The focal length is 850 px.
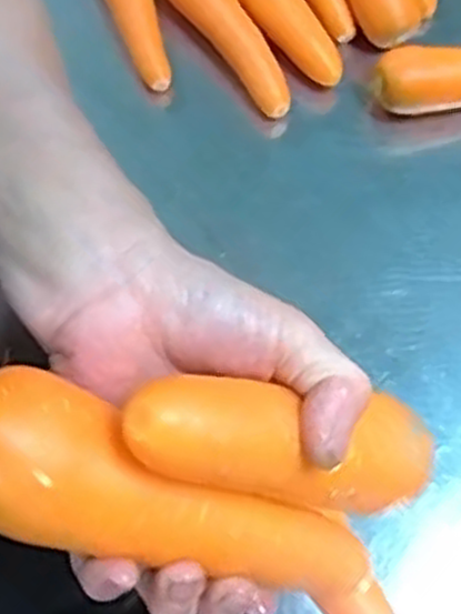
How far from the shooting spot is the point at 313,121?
622 mm

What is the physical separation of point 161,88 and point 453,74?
20.9 cm

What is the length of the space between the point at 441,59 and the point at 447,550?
1.060ft

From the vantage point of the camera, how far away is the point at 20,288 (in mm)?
302

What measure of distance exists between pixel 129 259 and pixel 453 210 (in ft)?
1.124

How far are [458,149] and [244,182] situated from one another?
0.154 meters

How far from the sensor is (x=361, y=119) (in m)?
0.620

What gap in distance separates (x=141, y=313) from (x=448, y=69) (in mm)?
378

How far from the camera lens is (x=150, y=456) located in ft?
0.829

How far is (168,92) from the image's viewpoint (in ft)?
2.032

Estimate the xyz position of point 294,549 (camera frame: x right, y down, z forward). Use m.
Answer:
(0.023, 0.087, 0.316)

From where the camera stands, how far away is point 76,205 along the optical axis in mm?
297

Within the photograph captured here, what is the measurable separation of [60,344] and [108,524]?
6.4 centimetres

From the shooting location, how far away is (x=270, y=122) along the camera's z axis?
62.7 cm

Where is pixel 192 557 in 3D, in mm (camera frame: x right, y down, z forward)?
(-12, 81, 286)

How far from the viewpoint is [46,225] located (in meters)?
0.295

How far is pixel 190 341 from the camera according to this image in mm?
293

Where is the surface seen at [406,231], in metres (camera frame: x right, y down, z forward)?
(0.119, -0.052, 0.573)
